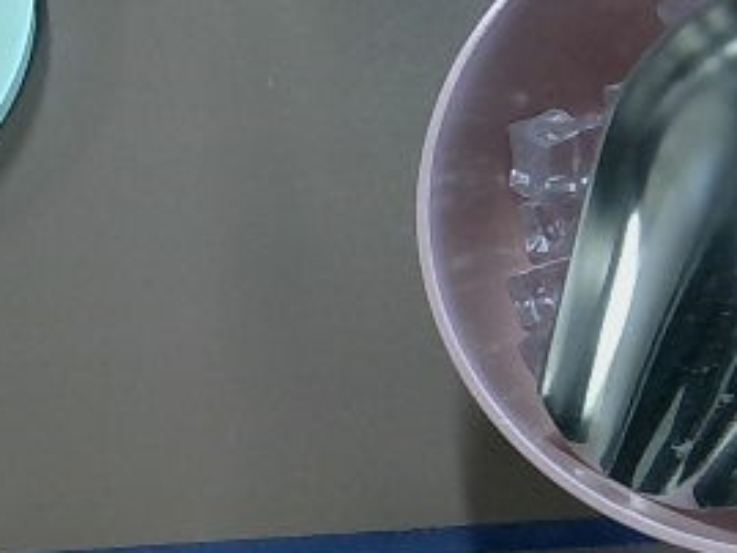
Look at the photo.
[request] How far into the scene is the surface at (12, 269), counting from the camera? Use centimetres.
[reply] Somewhere near 50.1 cm.
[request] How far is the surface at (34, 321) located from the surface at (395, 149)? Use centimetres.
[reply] Somewhere around 15.7 cm.
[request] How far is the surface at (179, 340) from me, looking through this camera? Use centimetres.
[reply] Close to 47.9 cm.
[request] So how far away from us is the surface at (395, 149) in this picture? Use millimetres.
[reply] I'd say 483 mm.
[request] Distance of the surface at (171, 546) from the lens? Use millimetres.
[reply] Estimated at 458 mm.
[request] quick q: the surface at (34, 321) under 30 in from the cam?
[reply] Yep.
